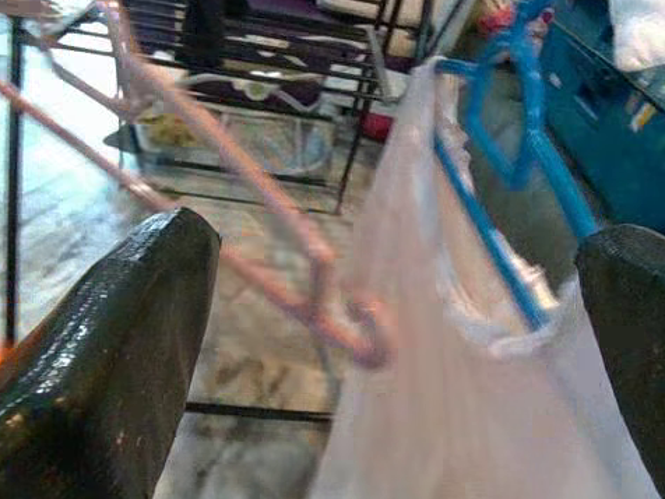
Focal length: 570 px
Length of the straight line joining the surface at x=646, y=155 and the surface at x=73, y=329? I get 87 cm.
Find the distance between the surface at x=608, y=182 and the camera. Roughly 86 cm from the viewpoint.
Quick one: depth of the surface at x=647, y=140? Somewhere near 78 cm.
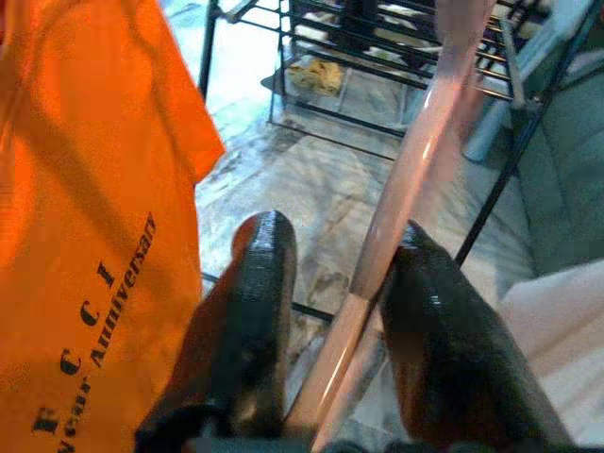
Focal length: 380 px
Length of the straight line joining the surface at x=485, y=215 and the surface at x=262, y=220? I get 70 cm.
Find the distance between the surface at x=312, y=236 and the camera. Roughly 106 cm from the viewpoint.
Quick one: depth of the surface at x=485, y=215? Somewhere near 69 cm.
